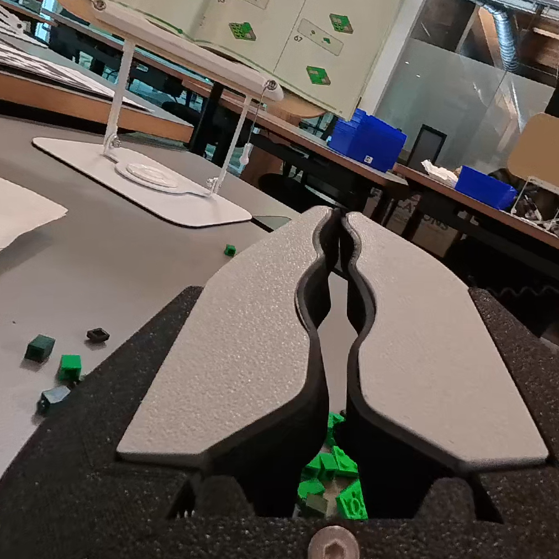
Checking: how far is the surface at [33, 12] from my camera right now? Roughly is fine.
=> 313 centimeters
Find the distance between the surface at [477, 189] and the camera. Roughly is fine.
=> 167 centimeters
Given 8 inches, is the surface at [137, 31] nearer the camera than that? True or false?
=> False
